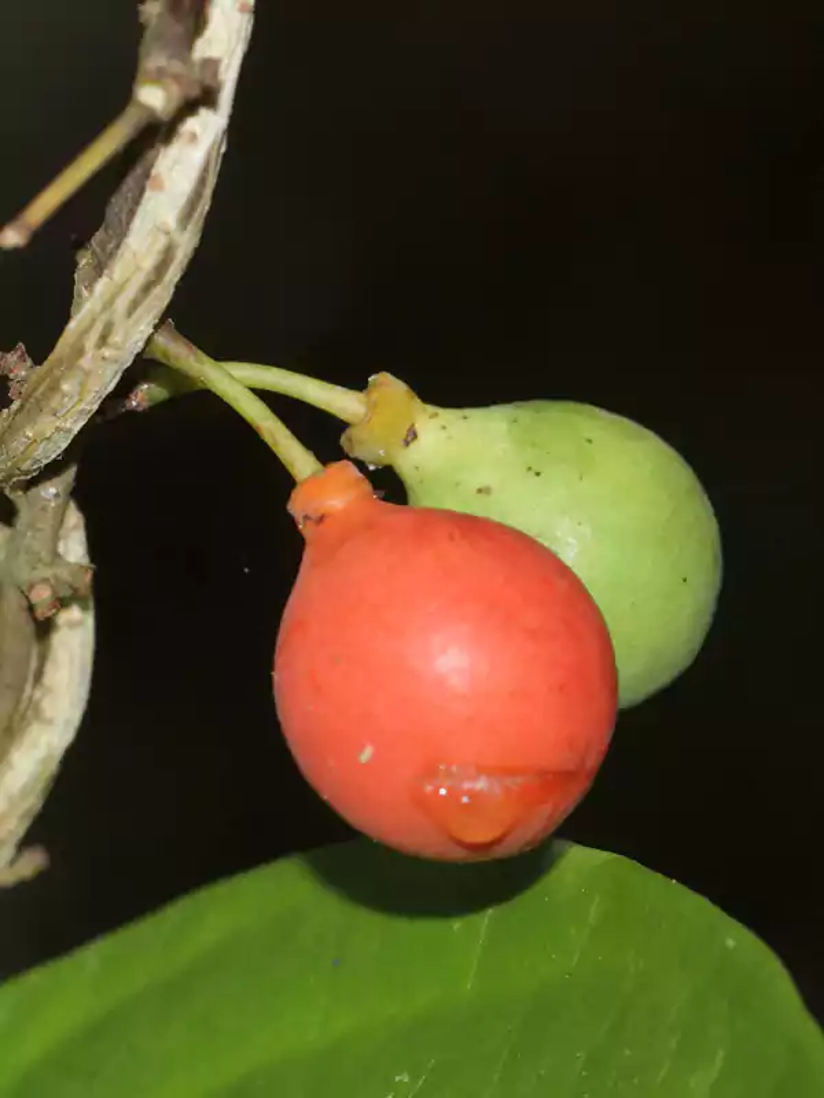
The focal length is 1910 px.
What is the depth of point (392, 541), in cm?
5.1
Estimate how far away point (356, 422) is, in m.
0.06
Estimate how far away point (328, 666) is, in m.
0.05
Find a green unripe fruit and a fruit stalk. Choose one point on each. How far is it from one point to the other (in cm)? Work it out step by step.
Green unripe fruit: at (571, 508), depth ≈ 5.6 cm
Fruit stalk: at (267, 383), depth ≈ 5.5 cm
Difference in the image plane ≈ 1.0 cm
Depth difference = 5.6 - 5.5 = 0.1 cm
Straight-line distance = sqrt(difference in the image plane^2 + depth difference^2) = sqrt(1.0^2 + 0.1^2) = 1.0 cm
